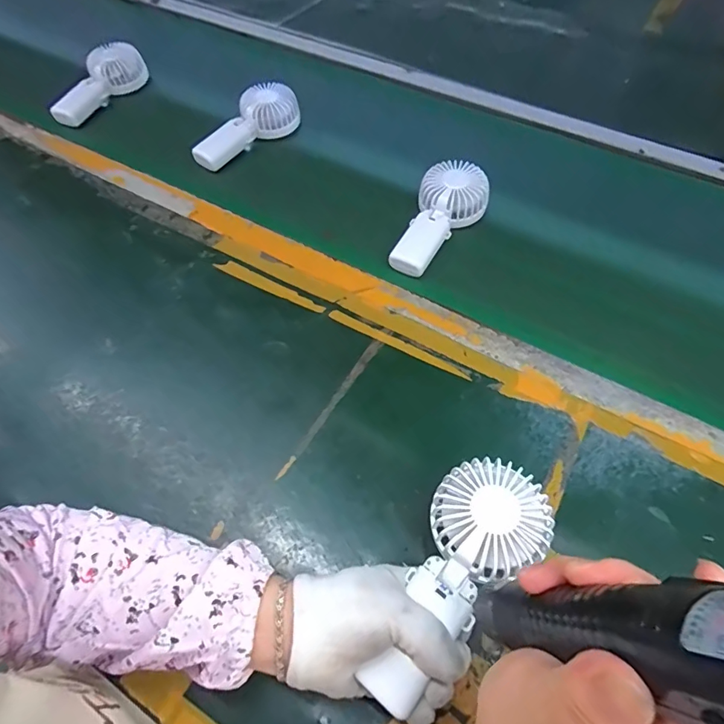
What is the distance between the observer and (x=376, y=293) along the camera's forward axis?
0.52m

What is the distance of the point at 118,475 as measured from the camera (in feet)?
1.34

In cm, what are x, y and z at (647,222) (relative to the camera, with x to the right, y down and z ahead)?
(37.2, -18.2, 59.4)

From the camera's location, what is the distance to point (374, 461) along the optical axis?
41.6cm

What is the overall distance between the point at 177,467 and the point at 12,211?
473 mm

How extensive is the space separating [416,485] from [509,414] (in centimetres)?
12.0

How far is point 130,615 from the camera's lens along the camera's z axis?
29.6 cm

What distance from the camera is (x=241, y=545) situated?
331mm

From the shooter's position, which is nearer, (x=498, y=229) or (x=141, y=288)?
(x=141, y=288)

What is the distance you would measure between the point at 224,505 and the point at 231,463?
3.9cm

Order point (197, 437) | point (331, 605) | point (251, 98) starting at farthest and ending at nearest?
point (251, 98), point (197, 437), point (331, 605)

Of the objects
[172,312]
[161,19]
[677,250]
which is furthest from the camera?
[161,19]

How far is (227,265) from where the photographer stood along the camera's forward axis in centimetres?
53.8

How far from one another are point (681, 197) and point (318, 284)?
0.49 meters

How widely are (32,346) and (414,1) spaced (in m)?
0.93

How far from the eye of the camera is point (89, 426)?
1.427 feet

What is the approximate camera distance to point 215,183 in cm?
68.4

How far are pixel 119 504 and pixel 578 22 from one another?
3.548 ft

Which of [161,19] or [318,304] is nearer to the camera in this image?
[318,304]

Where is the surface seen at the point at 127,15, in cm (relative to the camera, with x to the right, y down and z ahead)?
(-46.4, -68.4, 89.9)

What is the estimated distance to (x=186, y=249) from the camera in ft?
1.82

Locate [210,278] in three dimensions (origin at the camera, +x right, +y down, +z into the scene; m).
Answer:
(-0.177, -0.097, 0.530)

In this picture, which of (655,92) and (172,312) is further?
(655,92)
